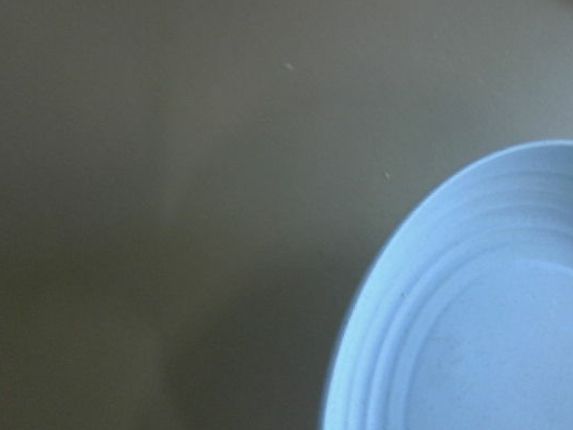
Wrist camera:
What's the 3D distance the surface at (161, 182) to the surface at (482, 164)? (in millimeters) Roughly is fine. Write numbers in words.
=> one hundred thirty-four millimetres
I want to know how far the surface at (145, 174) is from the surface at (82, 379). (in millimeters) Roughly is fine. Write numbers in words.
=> ninety-one millimetres
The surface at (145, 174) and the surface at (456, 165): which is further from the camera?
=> the surface at (456, 165)
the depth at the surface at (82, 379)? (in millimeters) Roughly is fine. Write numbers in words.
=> two hundred eleven millimetres
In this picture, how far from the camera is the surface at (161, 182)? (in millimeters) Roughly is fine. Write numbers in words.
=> two hundred twenty-five millimetres
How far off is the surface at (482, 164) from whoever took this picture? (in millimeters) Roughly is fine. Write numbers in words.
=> one hundred eighty-two millimetres
